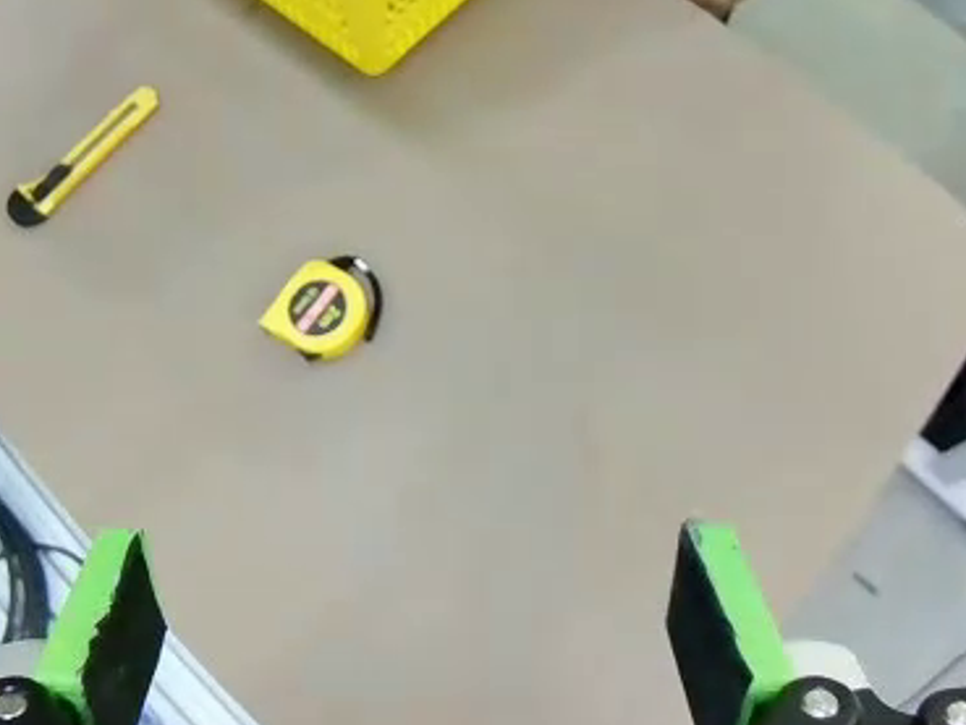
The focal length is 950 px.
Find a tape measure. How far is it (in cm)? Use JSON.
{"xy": [328, 307], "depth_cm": 61.2}
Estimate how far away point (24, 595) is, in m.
0.698
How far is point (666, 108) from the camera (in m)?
0.676
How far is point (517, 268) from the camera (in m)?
0.635
